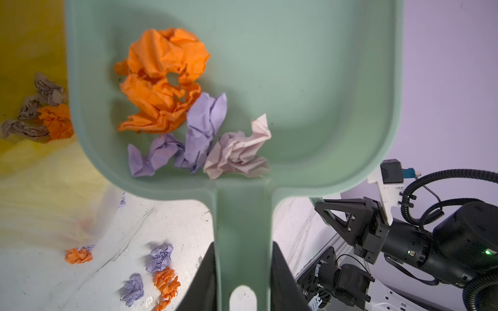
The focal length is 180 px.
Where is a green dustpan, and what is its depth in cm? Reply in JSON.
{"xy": [305, 62], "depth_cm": 9.7}
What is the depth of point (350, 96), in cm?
9.5
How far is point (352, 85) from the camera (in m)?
0.094
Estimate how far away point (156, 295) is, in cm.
31.7
